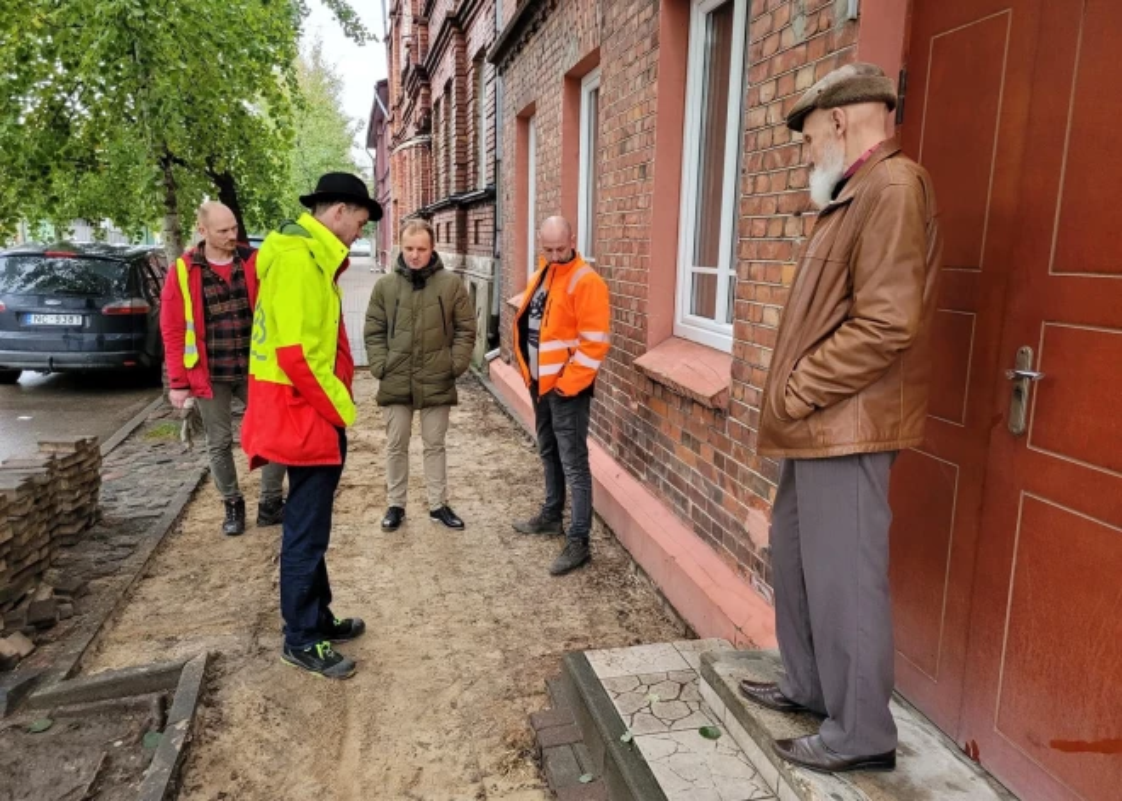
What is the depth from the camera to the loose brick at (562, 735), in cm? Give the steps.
Opposite edges: (536, 740), (581, 731)
Physical size parallel to the image plane ~ 17.2 cm
Apparent size = sqrt((581 - 536)**2 + (740 - 731)**2) = 46 px
Focal length ~ 790 px
Distance = focal length * physical size / apparent size = 790 * 17.2 / 46 = 295.4 cm
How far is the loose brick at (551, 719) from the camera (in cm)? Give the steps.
Opposite edges: (530, 722), (572, 714)
Physical size parallel to the image plane ~ 16.4 cm
Apparent size = sqrt((572 - 530)**2 + (722 - 714)**2) = 43 px
Distance = focal length * physical size / apparent size = 790 * 16.4 / 43 = 301.3 cm
